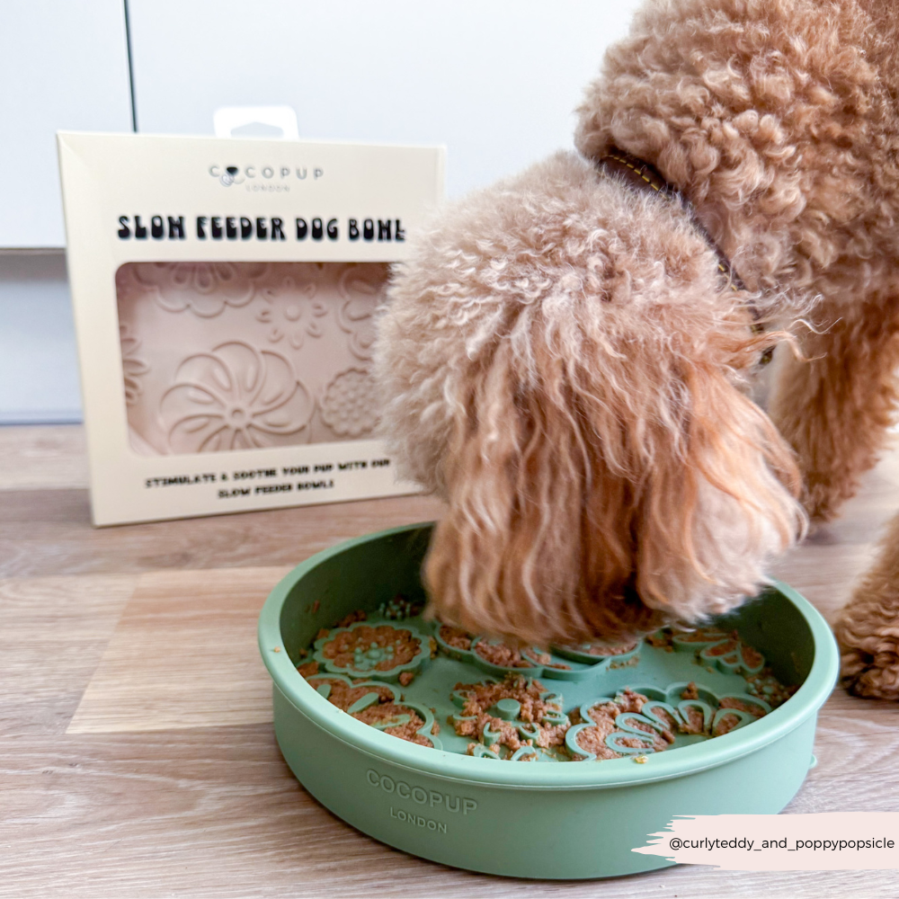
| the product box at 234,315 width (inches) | 8.5 |
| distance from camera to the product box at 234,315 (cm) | 72.2 |
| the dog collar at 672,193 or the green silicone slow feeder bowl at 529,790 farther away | dog collar |
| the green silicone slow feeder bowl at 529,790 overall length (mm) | 179 |
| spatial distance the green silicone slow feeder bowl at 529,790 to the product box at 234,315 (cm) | 40.7 |
